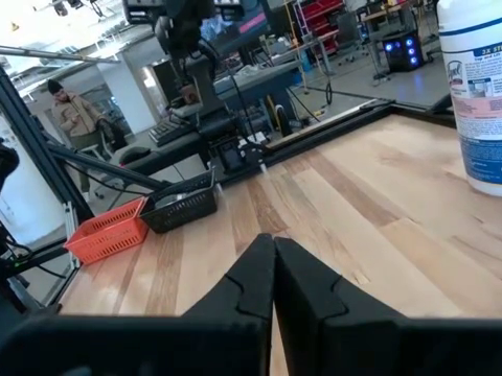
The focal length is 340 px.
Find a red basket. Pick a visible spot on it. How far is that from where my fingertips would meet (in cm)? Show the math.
Where the fingertips would meet: at (275, 247), depth ≈ 10.9 cm
Red basket: at (113, 231), depth ≈ 63.3 cm
Forward = object depth − fingertip depth = 63.3 − 10.9 = 52.4 cm
Right of the fingertips ≈ -25.1 cm
Down from the fingertips ≈ 5.9 cm
Distance = √(forward² + right² + down²) = √(52.4² + (-25.1)² + 5.9²) = 58.4 cm
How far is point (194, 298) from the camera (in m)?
0.43
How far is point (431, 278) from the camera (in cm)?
30.7
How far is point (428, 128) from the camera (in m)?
0.60
